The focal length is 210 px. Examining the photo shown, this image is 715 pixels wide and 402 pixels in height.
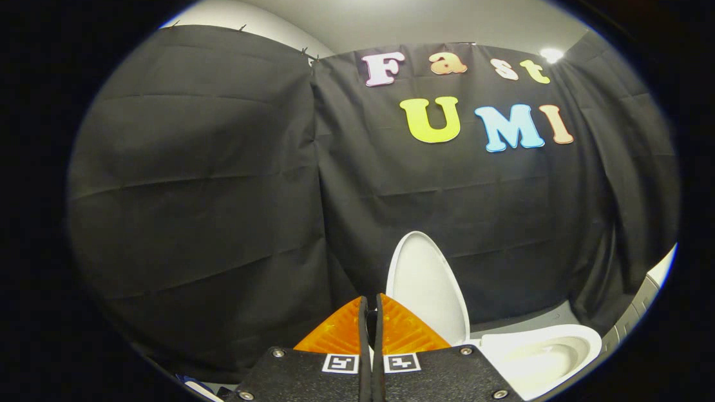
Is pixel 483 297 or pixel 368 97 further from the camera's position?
pixel 368 97

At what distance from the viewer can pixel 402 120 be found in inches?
41.52

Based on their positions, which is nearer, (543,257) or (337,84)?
(543,257)

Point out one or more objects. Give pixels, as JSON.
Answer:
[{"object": "white toilet lid", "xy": [427, 286]}, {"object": "white toilet bowl", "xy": [541, 357]}]

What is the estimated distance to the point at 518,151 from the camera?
863 millimetres

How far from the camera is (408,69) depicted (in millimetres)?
1085

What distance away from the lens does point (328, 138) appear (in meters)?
1.089

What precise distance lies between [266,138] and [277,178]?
0.202 metres

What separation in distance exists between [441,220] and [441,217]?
18mm

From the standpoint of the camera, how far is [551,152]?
2.564ft

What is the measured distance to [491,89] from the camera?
3.012 feet

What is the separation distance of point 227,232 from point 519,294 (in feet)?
4.534

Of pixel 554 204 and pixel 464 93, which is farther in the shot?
pixel 464 93

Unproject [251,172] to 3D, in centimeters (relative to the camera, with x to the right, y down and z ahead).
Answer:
(-39.3, -12.4, 70.9)

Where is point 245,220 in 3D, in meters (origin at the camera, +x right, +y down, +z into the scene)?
(-0.386, 0.070, 0.654)

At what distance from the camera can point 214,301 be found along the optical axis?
18.42 inches

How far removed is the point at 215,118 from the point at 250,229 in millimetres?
482

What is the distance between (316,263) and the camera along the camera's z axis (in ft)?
2.856
